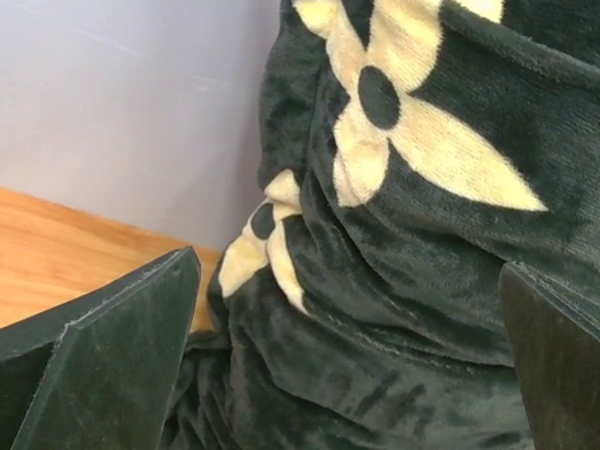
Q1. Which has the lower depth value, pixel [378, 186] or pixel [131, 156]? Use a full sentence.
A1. Of pixel [378, 186] and pixel [131, 156], nearest the camera position is pixel [378, 186].

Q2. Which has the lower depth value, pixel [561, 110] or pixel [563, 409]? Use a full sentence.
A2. Of pixel [561, 110] and pixel [563, 409], nearest the camera position is pixel [563, 409].

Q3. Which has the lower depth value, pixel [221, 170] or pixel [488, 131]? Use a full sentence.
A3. Of pixel [221, 170] and pixel [488, 131], nearest the camera position is pixel [488, 131].

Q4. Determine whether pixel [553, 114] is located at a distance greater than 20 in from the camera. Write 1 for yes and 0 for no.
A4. 0

